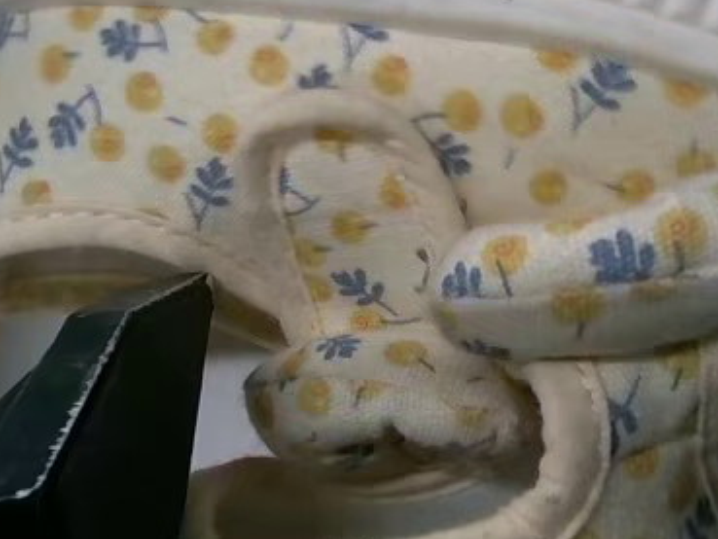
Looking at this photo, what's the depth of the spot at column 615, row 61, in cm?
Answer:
8.4 cm or so.
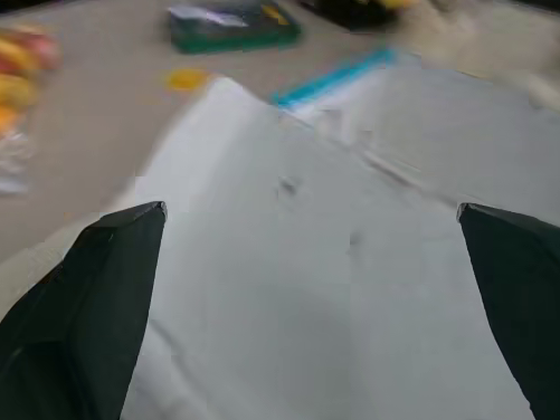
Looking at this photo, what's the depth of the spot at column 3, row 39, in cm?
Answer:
35.8 cm or so.
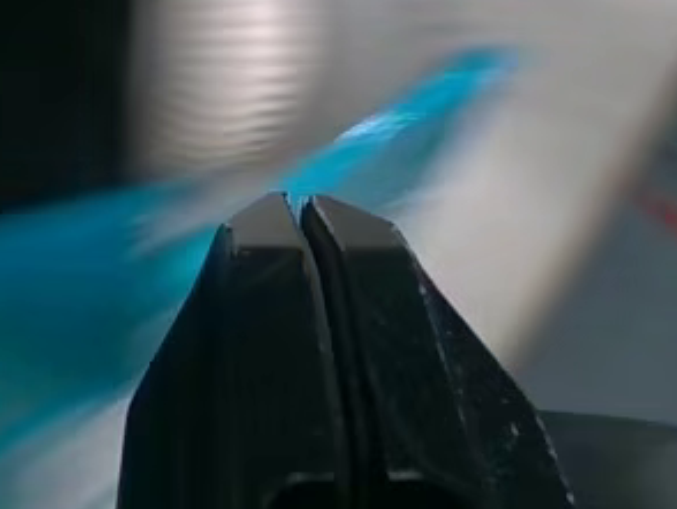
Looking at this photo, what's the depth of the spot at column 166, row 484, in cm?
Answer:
6.4 cm or so.
